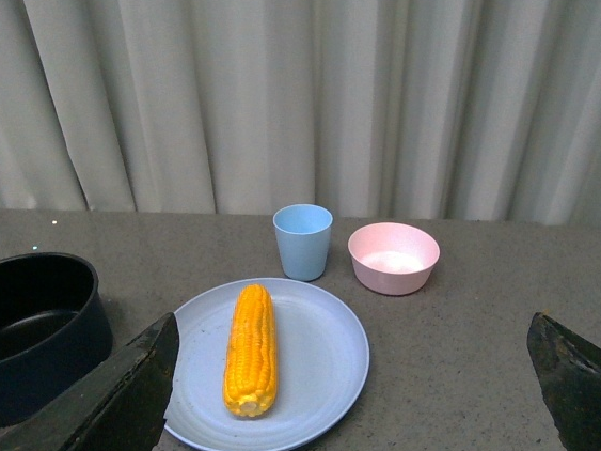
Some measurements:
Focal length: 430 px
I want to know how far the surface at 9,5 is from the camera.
Maybe 59.5 cm.
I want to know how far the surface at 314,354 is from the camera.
Maybe 45.4 cm.
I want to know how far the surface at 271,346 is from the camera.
Maybe 41.7 cm.
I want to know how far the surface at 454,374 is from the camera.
Maybe 43.0 cm.
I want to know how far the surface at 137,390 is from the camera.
Maybe 8.0 cm.
